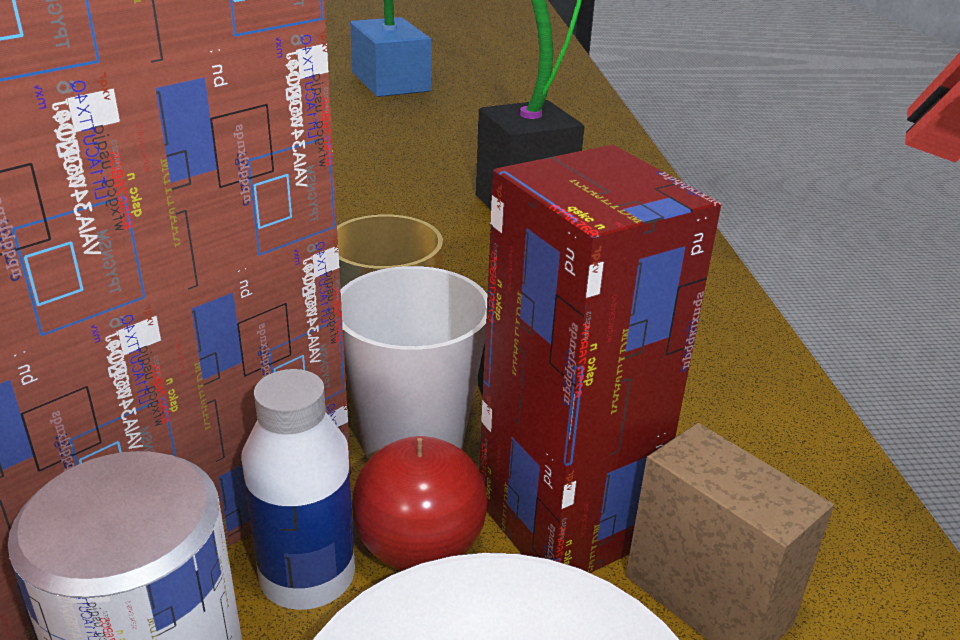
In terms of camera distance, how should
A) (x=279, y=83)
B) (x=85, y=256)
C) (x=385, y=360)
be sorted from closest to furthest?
(x=85, y=256), (x=279, y=83), (x=385, y=360)

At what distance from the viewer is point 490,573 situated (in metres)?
0.416

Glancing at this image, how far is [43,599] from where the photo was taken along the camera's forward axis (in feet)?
1.013

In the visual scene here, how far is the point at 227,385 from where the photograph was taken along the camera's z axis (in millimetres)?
418

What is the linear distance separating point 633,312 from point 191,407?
0.203 meters

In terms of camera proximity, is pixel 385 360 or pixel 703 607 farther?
pixel 385 360

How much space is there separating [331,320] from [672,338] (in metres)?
0.169

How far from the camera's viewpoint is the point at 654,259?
1.196 feet

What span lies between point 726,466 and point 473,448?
174 mm

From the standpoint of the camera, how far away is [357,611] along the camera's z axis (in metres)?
0.390

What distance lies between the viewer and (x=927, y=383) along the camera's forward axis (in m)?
1.832

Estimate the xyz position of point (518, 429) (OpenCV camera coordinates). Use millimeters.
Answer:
(19, 53, 433)

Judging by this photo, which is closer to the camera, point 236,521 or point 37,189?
point 37,189

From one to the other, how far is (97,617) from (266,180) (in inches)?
7.29

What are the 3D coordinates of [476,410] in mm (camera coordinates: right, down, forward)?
(-2, 57, 567)

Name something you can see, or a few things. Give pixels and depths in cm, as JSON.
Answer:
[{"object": "bottle", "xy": [298, 493], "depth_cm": 39.2}, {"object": "cup", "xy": [412, 374], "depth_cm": 46.2}]

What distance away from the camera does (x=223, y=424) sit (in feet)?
1.398

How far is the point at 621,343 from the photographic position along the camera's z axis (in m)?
0.380
